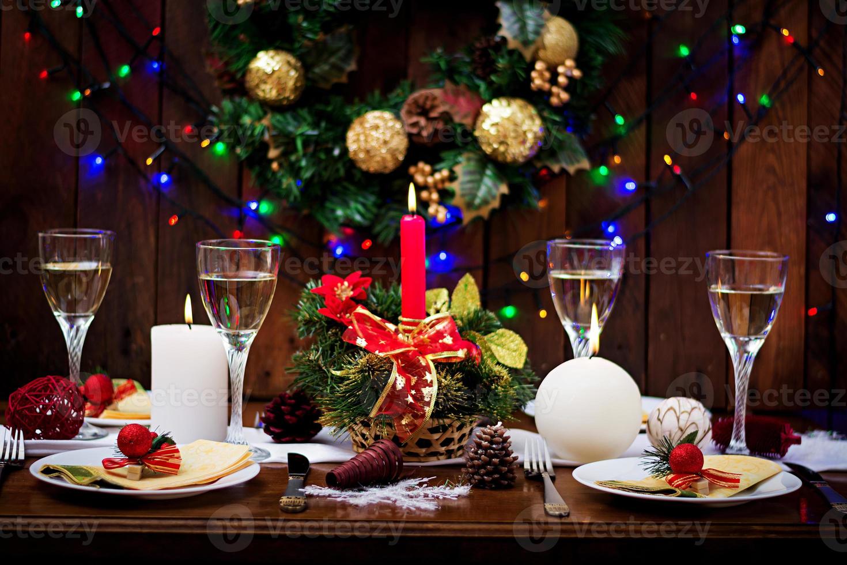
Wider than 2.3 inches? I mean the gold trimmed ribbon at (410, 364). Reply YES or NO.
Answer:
YES
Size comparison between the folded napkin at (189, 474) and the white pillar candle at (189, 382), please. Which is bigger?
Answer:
the folded napkin
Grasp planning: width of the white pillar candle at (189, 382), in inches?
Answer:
3.1 inches
